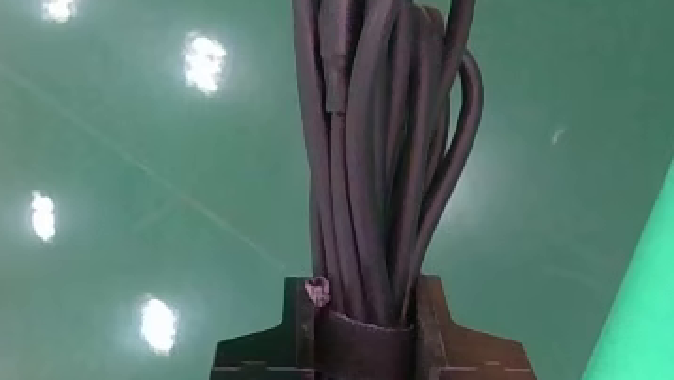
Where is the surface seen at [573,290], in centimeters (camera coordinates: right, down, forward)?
(12.8, 5.5, 44.3)

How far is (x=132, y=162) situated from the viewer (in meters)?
0.745

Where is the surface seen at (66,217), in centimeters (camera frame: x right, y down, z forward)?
(-28.2, 2.9, 85.2)

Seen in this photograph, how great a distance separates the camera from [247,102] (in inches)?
24.37

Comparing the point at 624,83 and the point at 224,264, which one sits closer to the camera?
the point at 624,83

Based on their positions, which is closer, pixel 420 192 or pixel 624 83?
pixel 420 192

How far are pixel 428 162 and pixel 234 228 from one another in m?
0.503

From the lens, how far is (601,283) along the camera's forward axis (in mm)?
431

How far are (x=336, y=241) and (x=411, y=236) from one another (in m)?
0.014

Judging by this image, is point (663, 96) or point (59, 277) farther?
point (59, 277)

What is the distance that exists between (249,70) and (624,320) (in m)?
0.324

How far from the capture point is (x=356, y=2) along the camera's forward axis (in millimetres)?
148

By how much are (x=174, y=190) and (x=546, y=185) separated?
35.5 cm

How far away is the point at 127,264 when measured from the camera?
772 millimetres

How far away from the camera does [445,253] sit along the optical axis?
49.9 cm

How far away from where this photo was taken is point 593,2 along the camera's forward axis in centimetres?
42.3

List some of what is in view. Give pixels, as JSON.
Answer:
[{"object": "data cable", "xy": [369, 168]}]

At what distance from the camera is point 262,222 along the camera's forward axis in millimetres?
621
